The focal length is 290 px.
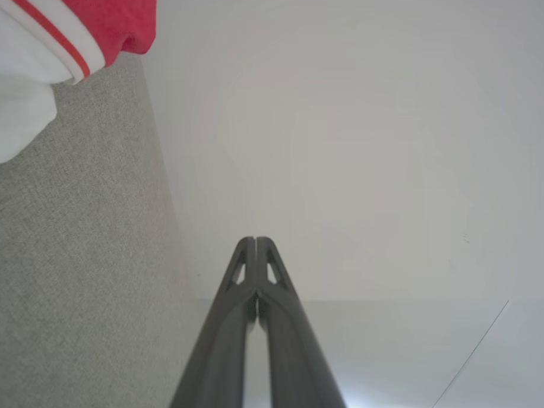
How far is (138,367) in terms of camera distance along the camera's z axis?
0.272m

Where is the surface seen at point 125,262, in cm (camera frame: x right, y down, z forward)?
(-12.8, 5.1, 24.9)

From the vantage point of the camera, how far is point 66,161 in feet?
0.576

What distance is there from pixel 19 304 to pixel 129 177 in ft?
0.455

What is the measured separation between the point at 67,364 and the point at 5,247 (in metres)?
0.091

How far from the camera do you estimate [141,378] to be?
28.0cm

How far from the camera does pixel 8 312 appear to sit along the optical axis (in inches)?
5.38

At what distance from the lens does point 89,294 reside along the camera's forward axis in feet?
0.657

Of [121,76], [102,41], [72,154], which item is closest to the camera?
[102,41]

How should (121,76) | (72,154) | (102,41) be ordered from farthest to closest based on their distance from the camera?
(121,76) > (72,154) > (102,41)

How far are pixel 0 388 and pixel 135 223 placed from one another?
0.154 meters

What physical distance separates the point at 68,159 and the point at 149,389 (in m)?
0.254

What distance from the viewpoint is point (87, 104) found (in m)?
0.199

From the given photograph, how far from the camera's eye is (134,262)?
26.7cm

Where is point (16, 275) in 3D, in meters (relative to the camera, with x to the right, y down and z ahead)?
(-0.130, 0.037, 0.141)

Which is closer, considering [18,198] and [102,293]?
[18,198]

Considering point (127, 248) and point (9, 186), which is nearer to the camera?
point (9, 186)

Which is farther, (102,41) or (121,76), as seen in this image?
(121,76)

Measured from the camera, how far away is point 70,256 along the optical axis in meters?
0.180

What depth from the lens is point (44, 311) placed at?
15.9 centimetres

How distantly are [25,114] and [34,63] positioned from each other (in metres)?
0.026

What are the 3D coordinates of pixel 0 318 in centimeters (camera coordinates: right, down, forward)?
(-13.2, 5.6, 13.2)
